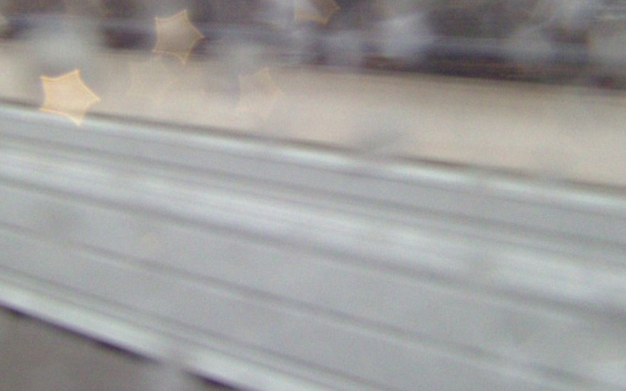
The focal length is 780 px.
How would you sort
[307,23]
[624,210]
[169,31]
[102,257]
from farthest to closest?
[169,31], [102,257], [307,23], [624,210]

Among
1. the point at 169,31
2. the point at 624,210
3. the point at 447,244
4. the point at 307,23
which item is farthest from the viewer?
the point at 169,31

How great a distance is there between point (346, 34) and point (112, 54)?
10.5 metres

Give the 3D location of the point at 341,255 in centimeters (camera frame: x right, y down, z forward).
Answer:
(8, 18, 235)

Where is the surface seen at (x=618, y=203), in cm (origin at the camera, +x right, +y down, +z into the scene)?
(77, 2, 204)

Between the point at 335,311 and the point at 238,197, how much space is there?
19.8 inches

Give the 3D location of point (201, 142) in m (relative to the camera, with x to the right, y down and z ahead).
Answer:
(-0.38, -0.17, 2.61)

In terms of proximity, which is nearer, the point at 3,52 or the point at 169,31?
the point at 169,31

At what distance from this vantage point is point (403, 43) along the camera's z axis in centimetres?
241

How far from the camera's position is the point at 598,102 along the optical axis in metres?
8.71

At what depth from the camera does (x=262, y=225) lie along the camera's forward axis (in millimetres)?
2477

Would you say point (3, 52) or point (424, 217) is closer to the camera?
point (424, 217)

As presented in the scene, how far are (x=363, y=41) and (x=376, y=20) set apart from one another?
0.07 meters

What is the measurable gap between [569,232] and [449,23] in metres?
0.75

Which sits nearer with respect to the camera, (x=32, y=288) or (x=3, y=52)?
(x=32, y=288)

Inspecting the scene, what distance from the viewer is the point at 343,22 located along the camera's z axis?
8.33 ft

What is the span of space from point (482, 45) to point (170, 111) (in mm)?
9659

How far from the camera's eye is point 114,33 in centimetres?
1219

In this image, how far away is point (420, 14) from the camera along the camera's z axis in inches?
91.0

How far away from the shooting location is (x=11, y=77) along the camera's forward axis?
13337 mm

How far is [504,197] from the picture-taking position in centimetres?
218

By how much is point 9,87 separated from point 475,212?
1267 cm

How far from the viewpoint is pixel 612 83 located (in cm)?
936
